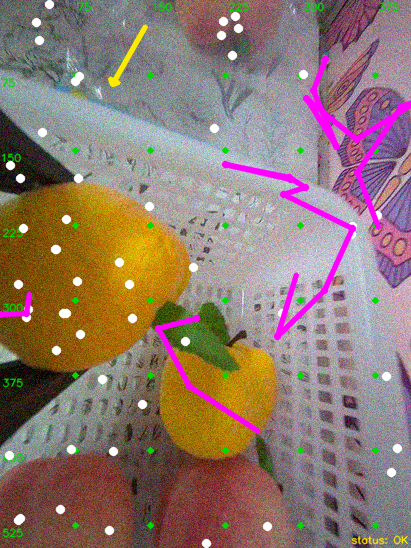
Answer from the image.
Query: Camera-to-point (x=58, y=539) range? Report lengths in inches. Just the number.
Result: 3.6
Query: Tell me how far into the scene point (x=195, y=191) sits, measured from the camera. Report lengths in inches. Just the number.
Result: 5.5
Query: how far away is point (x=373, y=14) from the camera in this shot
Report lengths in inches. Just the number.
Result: 14.5
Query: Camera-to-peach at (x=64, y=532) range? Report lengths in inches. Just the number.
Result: 3.7
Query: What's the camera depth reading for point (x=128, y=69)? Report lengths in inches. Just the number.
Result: 10.5
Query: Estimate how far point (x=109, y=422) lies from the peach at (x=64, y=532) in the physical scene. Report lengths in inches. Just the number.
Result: 2.8
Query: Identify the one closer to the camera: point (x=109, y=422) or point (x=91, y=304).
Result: point (x=91, y=304)
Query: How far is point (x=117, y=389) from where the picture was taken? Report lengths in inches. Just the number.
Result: 6.8
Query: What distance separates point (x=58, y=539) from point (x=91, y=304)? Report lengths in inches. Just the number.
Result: 4.1
